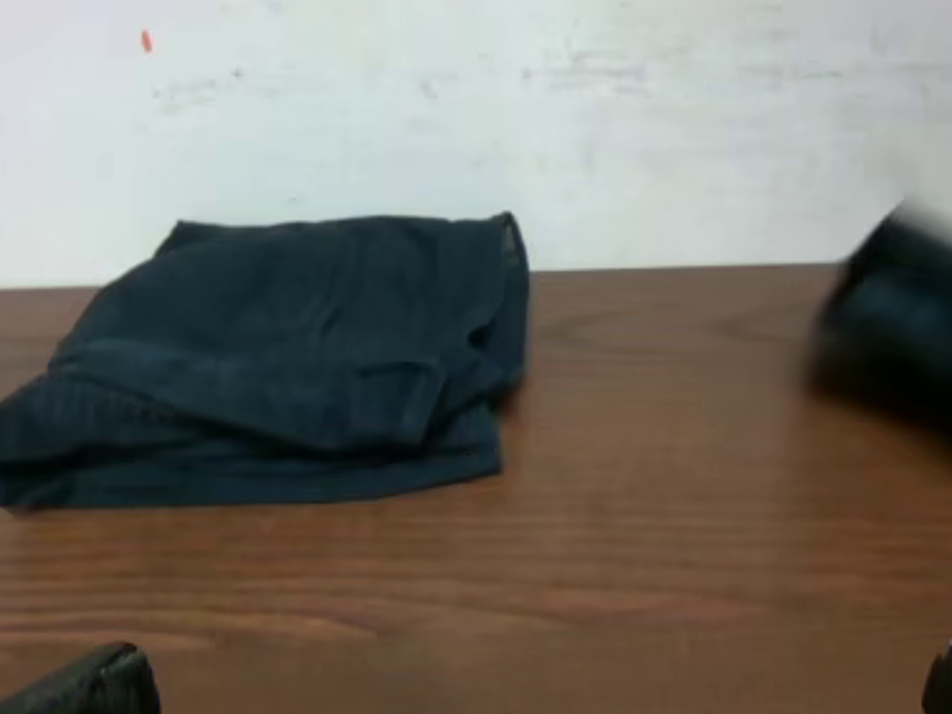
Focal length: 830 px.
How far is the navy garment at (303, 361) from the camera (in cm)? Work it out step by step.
Actual span ≈ 23.7 cm
Edges: (49, 368), (525, 355)
Apparent span = sqrt((525 - 49)^2 + (368 - 355)^2) = 476 px
Depth = focal length * actual span / apparent span = 830 * 23.7 / 476 = 41.3 cm
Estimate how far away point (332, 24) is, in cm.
51.9
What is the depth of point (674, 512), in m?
0.378
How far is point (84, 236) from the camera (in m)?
0.572
